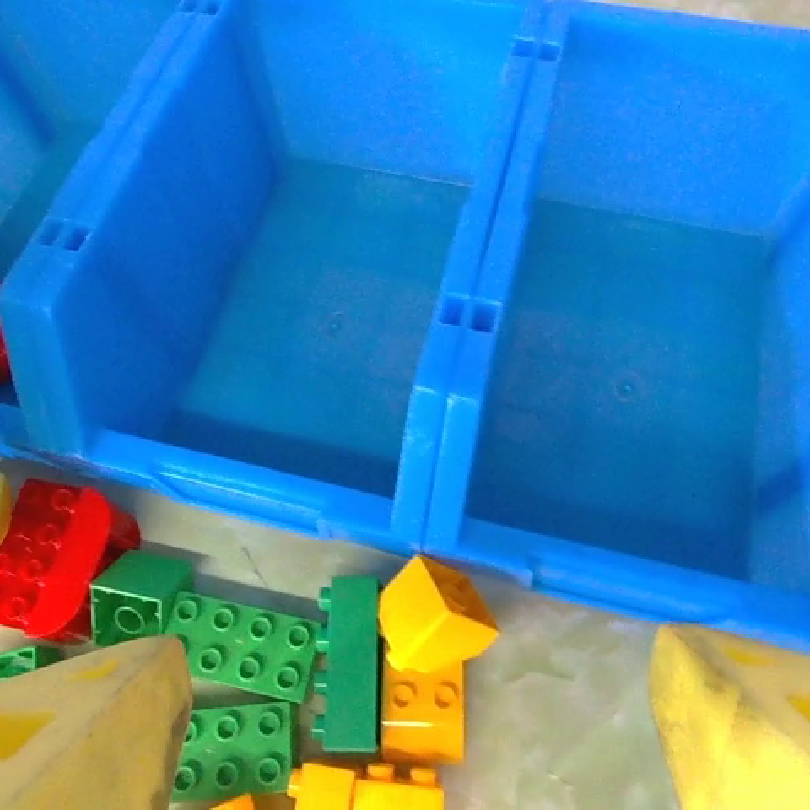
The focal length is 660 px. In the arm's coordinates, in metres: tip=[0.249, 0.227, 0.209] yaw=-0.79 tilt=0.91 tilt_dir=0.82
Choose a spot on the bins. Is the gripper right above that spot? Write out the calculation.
Bins: pixel (444, 363)
Going straight down, the gripper lands at: (444, 711)
Offset right in the image ≈ 0.007 m
Offset up in the image ≈ 0.099 m
Image right, in the arm's axes = (cos(yaw), sin(yaw)) = (cos(-0.79), sin(-0.79)) = (0.704, -0.710)
Image up, in the arm's axes = (-sin(yaw), cos(yaw)) = (0.710, 0.704)
Move = offset right * image right + offset up * image up = 0.007 * (0.704, -0.710) + 0.099 * (0.710, 0.704) = (0.075, 0.065) m
New position = tip + move = (0.249, 0.227) + (0.075, 0.065) = (0.324, 0.292) m
Length of the move = sqrt(0.075^2 + 0.065^2) = 0.099 m
Lined up (within 0.02 m)? 0.099 >= 0.02, so no
